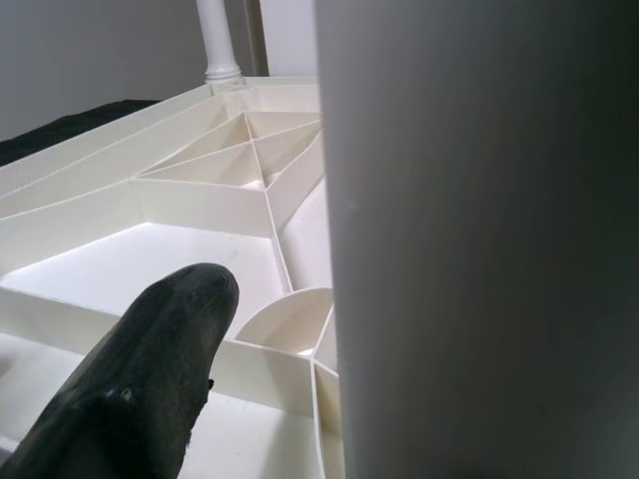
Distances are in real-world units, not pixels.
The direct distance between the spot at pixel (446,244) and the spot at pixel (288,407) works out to 4 inches.
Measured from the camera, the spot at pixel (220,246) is 10 inches away.
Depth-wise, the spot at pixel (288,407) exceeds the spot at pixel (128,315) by 3 inches.
